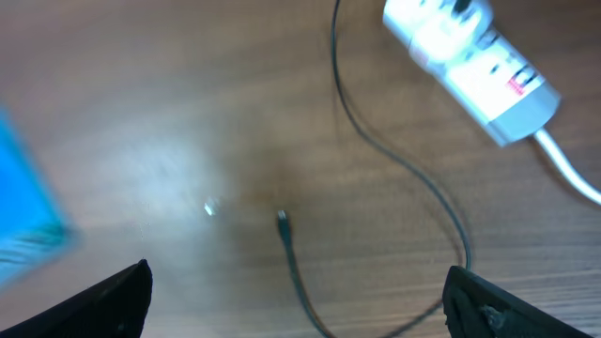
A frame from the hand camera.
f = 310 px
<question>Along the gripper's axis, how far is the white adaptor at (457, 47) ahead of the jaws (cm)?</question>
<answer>approximately 24.4 centimetres</answer>
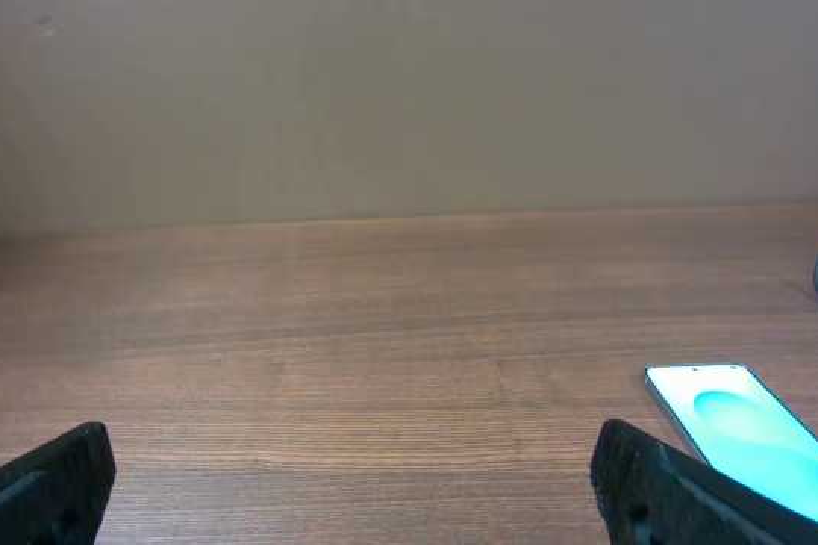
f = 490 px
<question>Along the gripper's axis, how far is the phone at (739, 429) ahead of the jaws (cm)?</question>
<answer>approximately 15.8 centimetres</answer>
